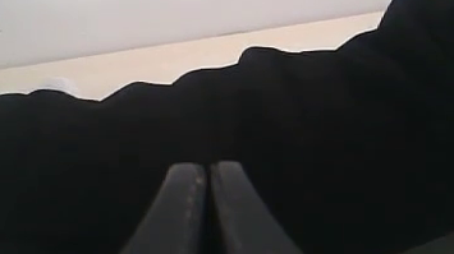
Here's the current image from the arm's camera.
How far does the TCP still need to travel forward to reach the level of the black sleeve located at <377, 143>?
158 mm

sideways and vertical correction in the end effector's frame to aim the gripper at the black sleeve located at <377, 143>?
right: 84 mm / down: 78 mm

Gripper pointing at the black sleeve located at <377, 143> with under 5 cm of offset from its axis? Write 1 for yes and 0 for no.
0

